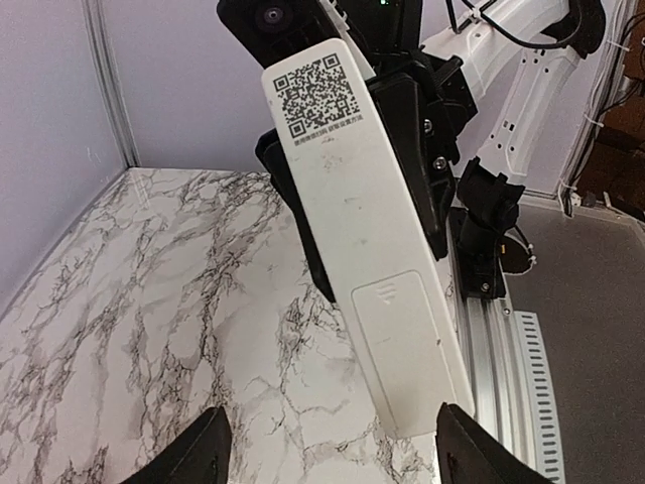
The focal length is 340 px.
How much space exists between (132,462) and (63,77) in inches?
27.08

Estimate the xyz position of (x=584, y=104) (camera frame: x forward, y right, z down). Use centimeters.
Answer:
(48.7, 49.2, -27.9)

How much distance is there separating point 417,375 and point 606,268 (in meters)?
0.603

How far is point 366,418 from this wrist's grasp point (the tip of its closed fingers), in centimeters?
26.9

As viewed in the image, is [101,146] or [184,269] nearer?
[184,269]

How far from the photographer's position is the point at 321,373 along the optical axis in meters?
0.368

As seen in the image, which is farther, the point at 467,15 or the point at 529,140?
the point at 529,140

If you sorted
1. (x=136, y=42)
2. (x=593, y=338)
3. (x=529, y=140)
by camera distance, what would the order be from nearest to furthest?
(x=529, y=140), (x=593, y=338), (x=136, y=42)

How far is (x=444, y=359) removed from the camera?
107 millimetres

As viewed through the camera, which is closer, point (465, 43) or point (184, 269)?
point (465, 43)

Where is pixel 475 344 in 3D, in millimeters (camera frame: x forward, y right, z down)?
(392, 185, 120)

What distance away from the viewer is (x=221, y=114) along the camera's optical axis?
2.123 feet

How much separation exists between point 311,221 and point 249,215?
477 mm

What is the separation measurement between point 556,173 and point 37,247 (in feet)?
3.477

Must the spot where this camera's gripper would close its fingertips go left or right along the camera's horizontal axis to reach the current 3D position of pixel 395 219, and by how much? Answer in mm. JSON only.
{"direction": "right", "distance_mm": 21}

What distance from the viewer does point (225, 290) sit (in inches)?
17.81

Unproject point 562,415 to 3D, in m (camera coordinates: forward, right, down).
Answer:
(0.308, 0.281, 0.200)

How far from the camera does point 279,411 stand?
0.333 metres

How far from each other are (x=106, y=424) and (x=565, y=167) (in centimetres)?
88.8

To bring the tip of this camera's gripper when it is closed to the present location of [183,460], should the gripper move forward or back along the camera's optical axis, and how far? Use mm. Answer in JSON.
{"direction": "back", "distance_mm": 30}

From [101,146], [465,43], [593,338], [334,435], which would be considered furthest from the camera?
[101,146]

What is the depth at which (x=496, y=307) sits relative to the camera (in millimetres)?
430

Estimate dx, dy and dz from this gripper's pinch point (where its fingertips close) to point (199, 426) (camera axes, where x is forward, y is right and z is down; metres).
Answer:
(-0.014, -0.036, -0.006)

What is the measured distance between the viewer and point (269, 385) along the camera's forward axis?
355mm

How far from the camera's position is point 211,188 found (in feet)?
2.081

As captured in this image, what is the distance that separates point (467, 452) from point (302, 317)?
0.364m

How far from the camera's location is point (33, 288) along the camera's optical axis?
0.434 m
